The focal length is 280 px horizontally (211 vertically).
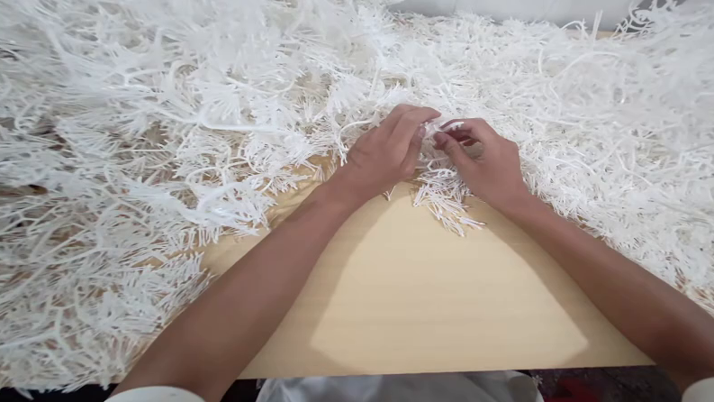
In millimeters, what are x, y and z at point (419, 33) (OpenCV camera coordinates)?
(91, -324, 386)

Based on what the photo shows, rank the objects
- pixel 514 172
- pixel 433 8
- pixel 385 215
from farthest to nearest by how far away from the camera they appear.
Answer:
pixel 433 8
pixel 385 215
pixel 514 172

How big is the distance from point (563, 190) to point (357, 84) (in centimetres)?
26.3

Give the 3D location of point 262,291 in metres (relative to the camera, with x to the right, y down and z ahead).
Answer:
(-0.077, 0.102, 0.271)

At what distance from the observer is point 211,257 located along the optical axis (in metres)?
0.332

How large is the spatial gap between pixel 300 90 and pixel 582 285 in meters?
0.384

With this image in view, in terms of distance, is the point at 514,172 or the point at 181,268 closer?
the point at 514,172

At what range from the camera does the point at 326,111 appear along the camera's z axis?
0.281 m

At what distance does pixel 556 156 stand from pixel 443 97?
0.159m

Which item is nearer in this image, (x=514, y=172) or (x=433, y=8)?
(x=514, y=172)

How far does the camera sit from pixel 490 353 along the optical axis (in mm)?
276

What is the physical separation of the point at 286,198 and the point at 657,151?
450 mm

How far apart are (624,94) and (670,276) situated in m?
0.270

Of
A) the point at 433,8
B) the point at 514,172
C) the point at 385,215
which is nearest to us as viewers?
the point at 514,172

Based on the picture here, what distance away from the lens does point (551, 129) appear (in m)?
0.317

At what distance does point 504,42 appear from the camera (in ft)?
1.192

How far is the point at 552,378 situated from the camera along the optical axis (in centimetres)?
91.9

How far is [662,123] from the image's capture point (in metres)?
0.233

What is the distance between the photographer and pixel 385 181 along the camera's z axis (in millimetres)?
276

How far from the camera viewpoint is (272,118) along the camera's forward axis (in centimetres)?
26.5

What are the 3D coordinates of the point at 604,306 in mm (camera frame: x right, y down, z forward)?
(237, 135, 245)

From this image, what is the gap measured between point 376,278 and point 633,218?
298 millimetres

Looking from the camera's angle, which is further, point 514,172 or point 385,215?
point 385,215
